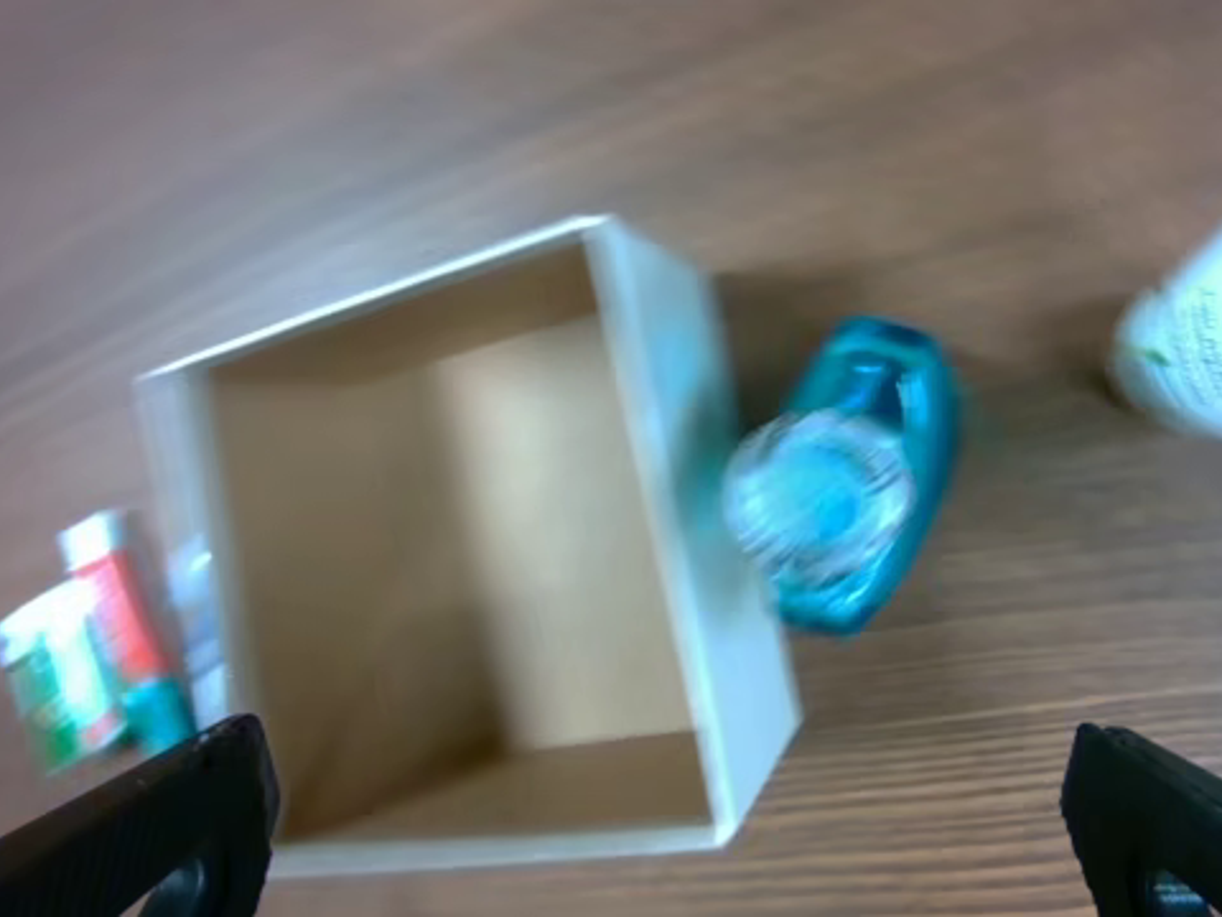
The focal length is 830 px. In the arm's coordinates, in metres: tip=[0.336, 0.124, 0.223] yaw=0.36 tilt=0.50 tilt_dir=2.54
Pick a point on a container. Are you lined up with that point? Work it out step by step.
Container: pixel (439, 449)
Where the gripper would land: (878, 534)
Offset right in the picture: about -0.199 m
Offset up in the picture: about 0.031 m
Picture right, in the arm's axes = (cos(yaw), sin(yaw)) = (cos(0.36), sin(0.36)) = (0.936, 0.352)
Picture up, in the arm's axes = (-sin(yaw), cos(yaw)) = (-0.352, 0.936)
Move = offset right * picture right + offset up * picture up = -0.199 * (0.936, 0.352) + 0.031 * (-0.352, 0.936) = (-0.197, -0.041) m
Target = tip + move = (0.336, 0.124) + (-0.197, -0.041) = (0.139, 0.083) m
Length of the move = sqrt((-0.197)^2 + (-0.041)^2) = 0.201 m
Lined up (within 0.02 m)? 0.201 >= 0.02, so no
